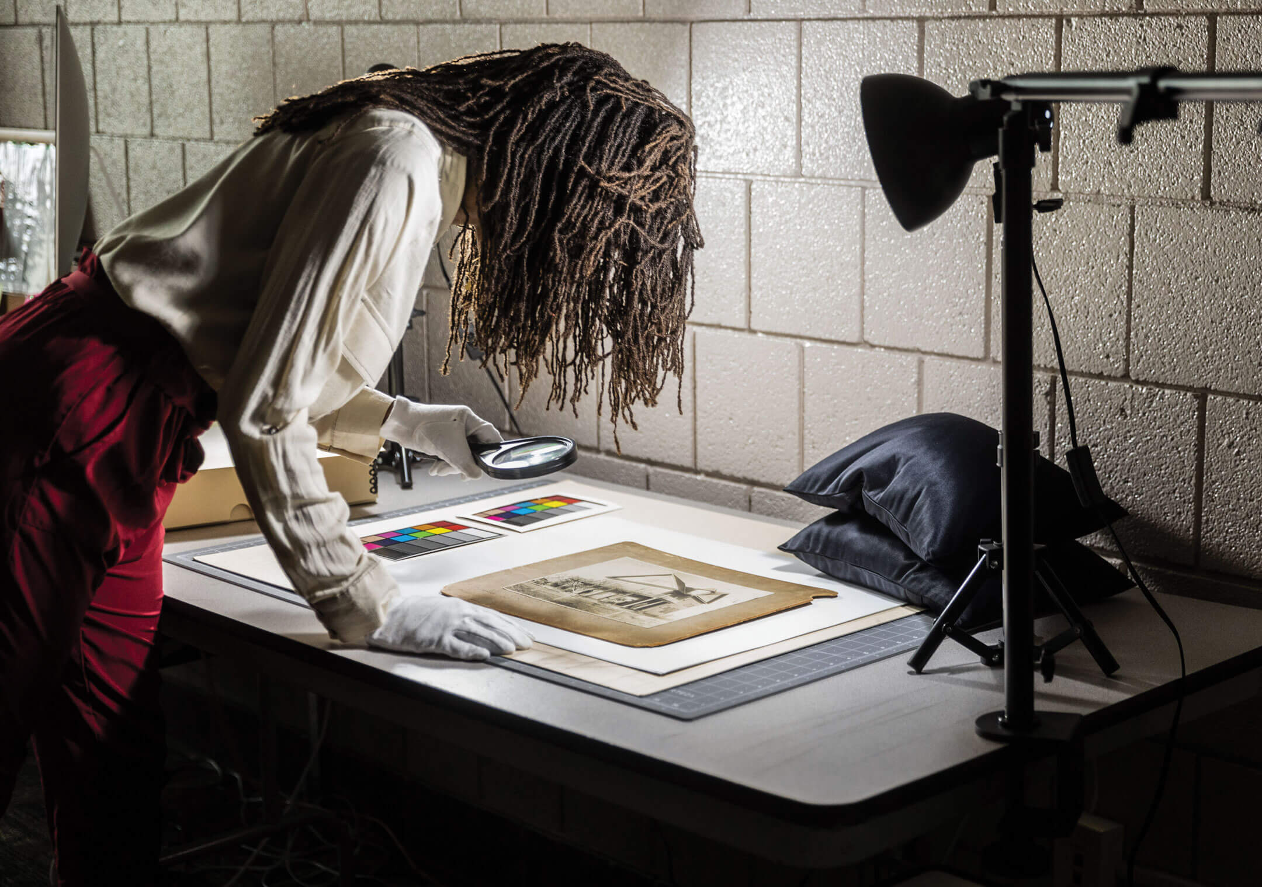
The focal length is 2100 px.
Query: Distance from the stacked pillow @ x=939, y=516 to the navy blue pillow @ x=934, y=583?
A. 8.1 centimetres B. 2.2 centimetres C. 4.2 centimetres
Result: A
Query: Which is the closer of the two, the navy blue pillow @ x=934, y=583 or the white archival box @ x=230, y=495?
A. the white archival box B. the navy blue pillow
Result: B
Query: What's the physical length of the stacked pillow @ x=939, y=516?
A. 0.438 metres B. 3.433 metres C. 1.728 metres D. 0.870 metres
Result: A
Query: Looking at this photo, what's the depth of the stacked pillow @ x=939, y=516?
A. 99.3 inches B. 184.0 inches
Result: A
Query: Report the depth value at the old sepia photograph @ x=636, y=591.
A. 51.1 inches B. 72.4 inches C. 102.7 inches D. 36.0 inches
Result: C
